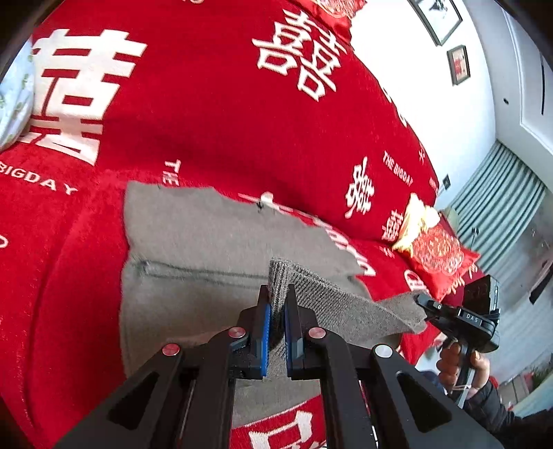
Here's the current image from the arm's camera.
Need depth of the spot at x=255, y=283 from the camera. That's 10.3 inches.
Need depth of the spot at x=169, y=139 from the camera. That's 13.8 inches.
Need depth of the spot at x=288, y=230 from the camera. That's 17.3 inches.
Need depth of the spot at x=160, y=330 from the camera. That's 5.9 inches.
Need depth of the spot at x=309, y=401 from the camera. That's 7.2 inches.
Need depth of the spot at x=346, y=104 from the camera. That's 20.1 inches.
